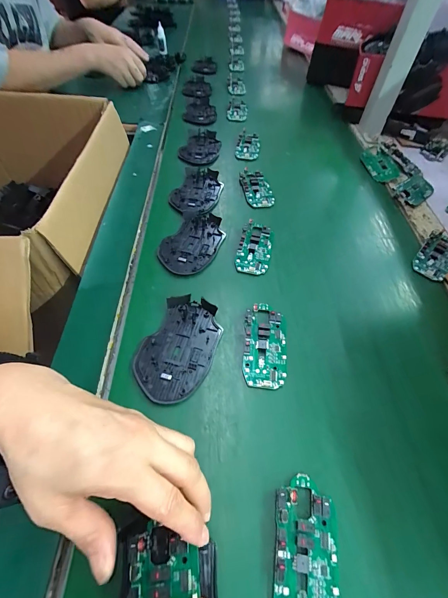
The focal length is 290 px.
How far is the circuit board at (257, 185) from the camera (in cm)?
48.3
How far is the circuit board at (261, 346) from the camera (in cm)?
31.0
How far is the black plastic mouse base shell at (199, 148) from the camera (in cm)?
54.5
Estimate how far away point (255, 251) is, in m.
0.39
